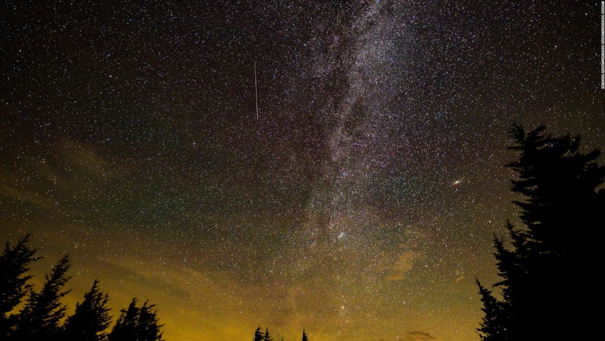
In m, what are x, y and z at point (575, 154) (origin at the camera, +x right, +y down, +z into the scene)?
(8.89, -0.52, 7.92)

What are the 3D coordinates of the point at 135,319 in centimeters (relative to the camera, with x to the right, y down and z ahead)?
(-1623, 1444, 2364)

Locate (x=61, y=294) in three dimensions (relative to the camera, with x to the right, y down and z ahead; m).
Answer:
(-18.94, 9.72, 19.14)

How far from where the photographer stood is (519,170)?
8867mm

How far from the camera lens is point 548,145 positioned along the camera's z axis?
8.48 meters

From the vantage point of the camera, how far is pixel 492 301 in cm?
1352

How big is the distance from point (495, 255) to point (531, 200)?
8.01 metres

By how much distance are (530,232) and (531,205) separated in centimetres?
94

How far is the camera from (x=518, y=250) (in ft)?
35.5

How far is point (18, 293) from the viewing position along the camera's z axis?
14180 mm

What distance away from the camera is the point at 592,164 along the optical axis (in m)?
7.82

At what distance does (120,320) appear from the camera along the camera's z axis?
2370 centimetres

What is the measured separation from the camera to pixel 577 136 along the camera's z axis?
8062mm

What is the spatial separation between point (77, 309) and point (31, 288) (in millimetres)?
7895

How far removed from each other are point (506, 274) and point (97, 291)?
3238 centimetres

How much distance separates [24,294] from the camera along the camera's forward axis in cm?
1443
